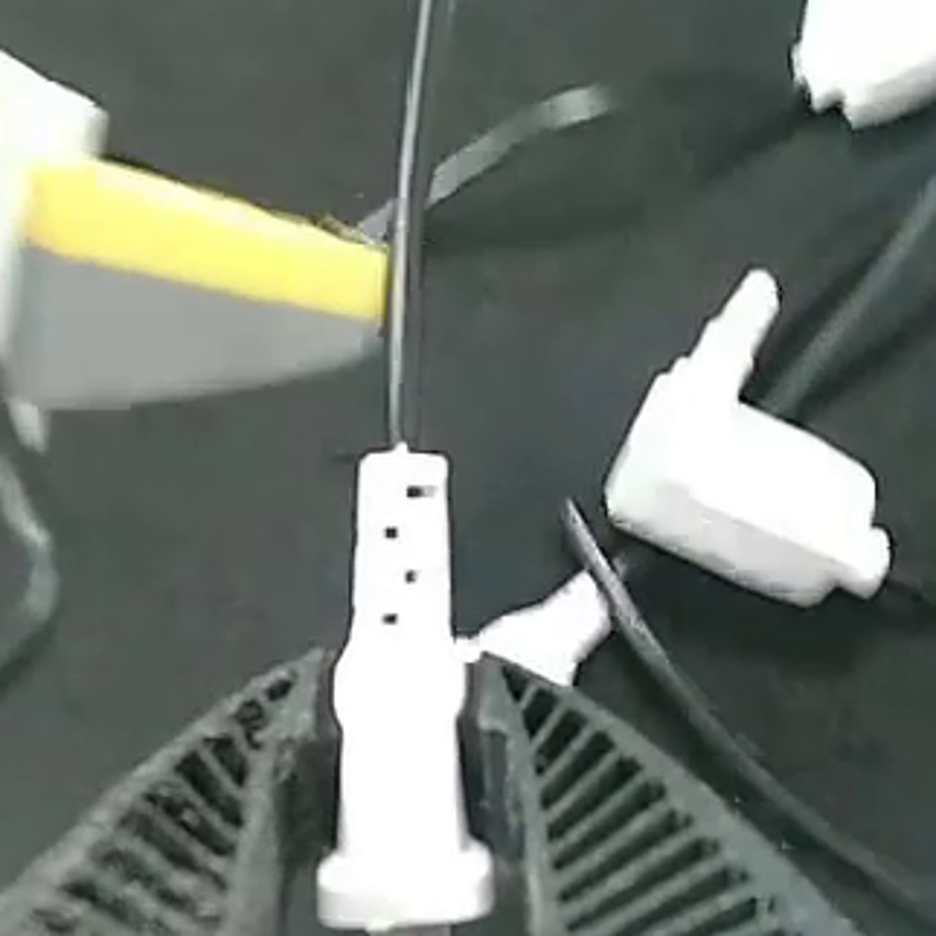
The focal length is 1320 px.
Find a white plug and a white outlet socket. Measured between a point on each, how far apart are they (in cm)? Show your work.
White plug: at (393, 789), depth ≈ 12.4 cm
White outlet socket: at (751, 483), depth ≈ 26.2 cm
Gap in the image plane ≈ 6.9 cm
Depth gap = 26.2 - 12.4 = 13.8 cm
Distance = √(gap in the image plane² + depth gap²) = √(6.9² + 13.8²) = 15.4 cm
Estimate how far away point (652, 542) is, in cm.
28.4
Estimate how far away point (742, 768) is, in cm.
26.2
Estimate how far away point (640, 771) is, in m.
0.111
